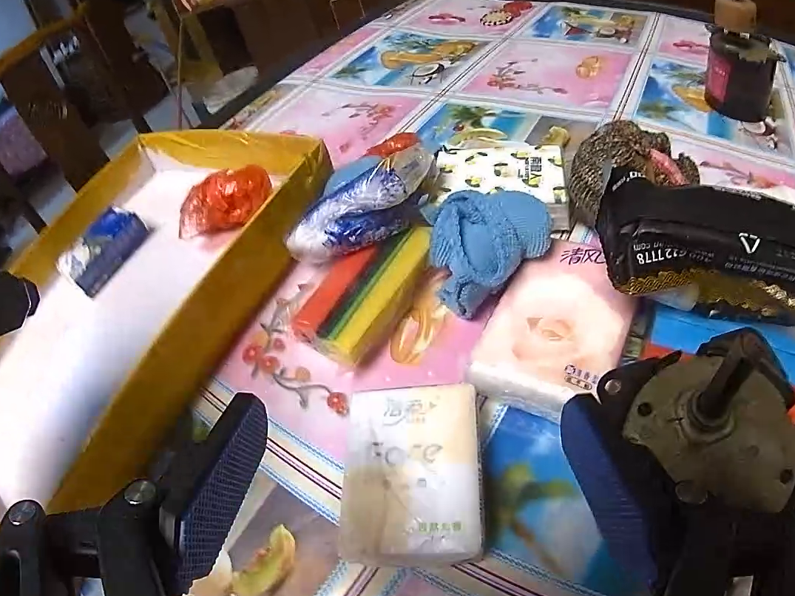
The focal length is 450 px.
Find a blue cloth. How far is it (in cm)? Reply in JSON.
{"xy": [478, 239], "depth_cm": 18.2}
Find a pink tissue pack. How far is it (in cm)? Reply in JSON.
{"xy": [552, 343], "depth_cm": 16.1}
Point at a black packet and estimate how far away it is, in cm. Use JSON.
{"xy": [722, 239], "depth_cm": 13.9}
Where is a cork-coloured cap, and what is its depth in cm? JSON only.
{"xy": [735, 13], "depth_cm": 21.9}
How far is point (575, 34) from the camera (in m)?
0.418
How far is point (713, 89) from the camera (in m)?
0.274
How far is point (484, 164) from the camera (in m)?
0.242
